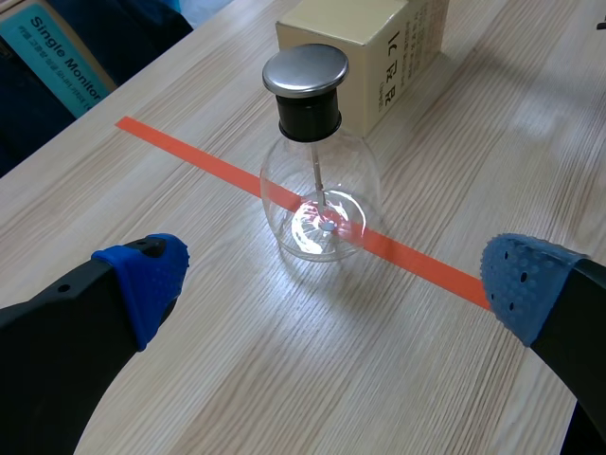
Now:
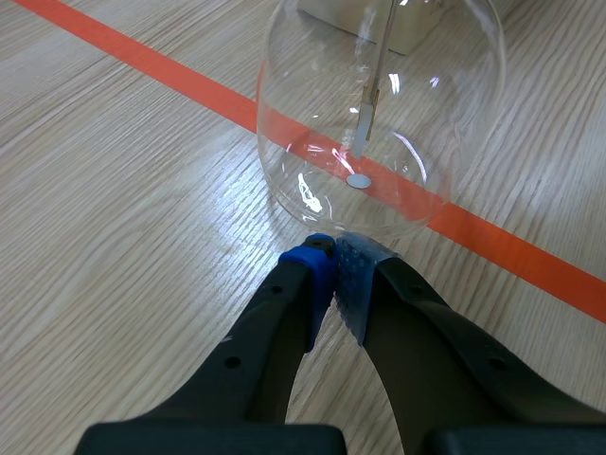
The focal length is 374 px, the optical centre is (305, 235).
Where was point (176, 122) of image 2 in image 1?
[225, 200]
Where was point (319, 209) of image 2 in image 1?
[305, 245]
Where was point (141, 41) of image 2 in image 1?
[203, 149]
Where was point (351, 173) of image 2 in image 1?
[324, 223]
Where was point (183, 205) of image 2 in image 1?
[231, 248]
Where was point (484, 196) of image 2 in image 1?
[402, 229]
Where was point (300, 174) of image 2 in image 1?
[295, 226]
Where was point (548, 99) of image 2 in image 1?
[454, 160]
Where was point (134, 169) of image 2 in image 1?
[205, 230]
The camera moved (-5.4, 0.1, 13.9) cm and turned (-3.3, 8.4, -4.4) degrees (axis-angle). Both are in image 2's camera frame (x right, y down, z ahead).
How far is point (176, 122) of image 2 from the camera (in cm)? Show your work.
In image 1: (225, 200)
Lens distortion: small
Without the rotation = (225, 200) rotated by (3.3, -8.4, 4.4) degrees = (169, 168)
Shift in y = 168 - 122 = 46 px
Pixels from centre = 168 - 235 = -67 px
Depth = (focal length × move down - pixels from centre × move ahead) / shift = (374 × 0.1 - (-67) × 13.9) / 46 = (37.4 - (-931.3)) / 46 = 968.7 / 46 = 21.1 cm
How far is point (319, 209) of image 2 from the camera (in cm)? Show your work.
In image 1: (305, 245)
Lens distortion: small
Without the rotation = (305, 245) rotated by (3.3, -8.4, 4.4) degrees = (250, 221)
Shift in x = 250 - 319 = -69 px
Pixels from centre = 250 - 305 = -55 px
Depth = (focal length × move right - pixels from centre × move ahead) / shift = (374 × (-5.4) - (-55) × 13.9) / (-69) = (-2019.6 - (-764.5)) / (-69) = -1255.1 / (-69) = 18.2 cm
